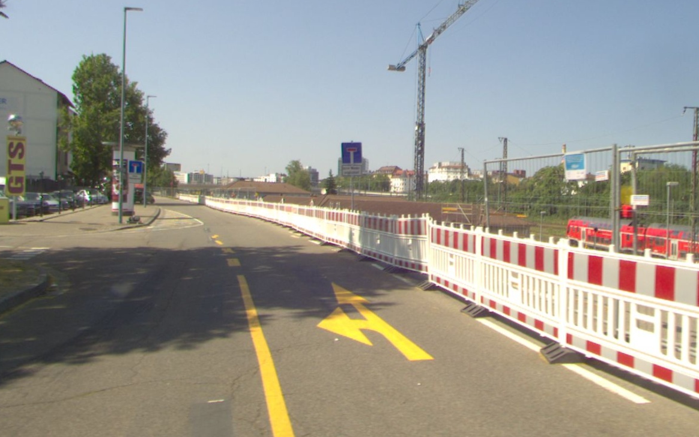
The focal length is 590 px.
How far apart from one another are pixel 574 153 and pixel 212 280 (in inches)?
270

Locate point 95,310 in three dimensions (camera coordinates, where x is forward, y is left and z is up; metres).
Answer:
(8.29, 3.32, -1.17)

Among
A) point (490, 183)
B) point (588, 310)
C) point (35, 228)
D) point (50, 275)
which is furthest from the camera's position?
point (35, 228)

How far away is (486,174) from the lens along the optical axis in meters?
9.01

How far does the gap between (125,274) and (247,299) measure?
4.03 m

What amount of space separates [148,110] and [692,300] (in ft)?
257

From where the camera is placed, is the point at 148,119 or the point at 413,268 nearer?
the point at 413,268

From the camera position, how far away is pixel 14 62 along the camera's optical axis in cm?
7115

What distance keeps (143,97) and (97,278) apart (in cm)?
7083

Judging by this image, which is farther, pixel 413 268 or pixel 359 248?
pixel 359 248

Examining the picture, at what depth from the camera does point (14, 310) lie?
8532 millimetres

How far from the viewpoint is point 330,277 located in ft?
36.4

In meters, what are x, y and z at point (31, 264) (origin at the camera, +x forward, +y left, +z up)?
(12.12, 6.02, -0.84)

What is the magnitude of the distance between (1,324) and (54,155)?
238ft

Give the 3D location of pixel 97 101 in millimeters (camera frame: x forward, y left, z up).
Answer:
(72943, 29284, 13351)

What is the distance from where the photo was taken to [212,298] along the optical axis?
9.06m

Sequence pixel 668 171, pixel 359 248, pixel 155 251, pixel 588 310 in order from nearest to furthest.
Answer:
pixel 668 171 → pixel 588 310 → pixel 359 248 → pixel 155 251

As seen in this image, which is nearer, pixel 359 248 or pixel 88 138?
pixel 359 248

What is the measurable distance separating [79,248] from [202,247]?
3080mm

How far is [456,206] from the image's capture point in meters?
69.8

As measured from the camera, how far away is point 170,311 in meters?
8.20

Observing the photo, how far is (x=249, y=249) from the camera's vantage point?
16758 mm

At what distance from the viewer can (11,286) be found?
963 cm
